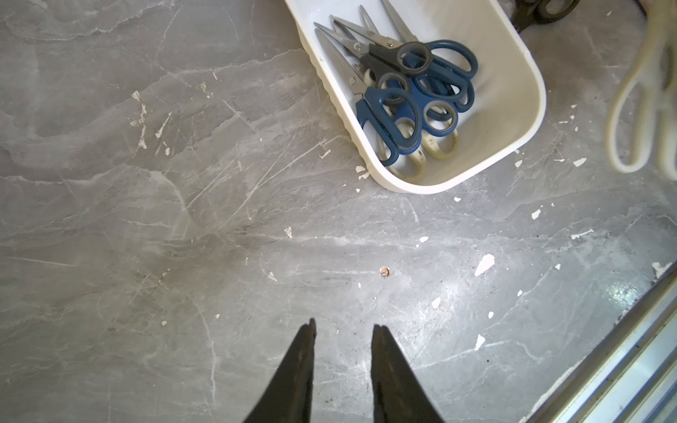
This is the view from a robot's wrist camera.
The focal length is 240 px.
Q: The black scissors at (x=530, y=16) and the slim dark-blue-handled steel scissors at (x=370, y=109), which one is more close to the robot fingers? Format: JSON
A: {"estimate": "slim dark-blue-handled steel scissors"}
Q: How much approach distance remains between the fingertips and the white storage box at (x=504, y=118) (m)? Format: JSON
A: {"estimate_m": 0.171}
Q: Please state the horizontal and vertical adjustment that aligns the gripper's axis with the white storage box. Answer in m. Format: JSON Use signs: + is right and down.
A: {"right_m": 0.155, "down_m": -0.056}
